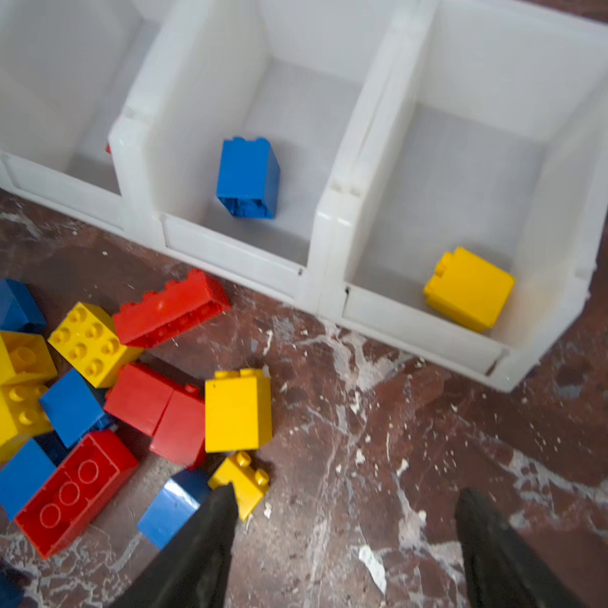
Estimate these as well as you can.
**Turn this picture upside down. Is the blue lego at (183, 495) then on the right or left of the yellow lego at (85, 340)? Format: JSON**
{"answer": "left"}

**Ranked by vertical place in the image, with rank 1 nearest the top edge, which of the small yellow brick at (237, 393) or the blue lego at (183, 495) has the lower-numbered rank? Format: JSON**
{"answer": "the small yellow brick"}

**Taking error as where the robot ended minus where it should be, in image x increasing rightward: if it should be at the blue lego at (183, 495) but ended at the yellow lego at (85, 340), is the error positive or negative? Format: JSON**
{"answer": "negative"}

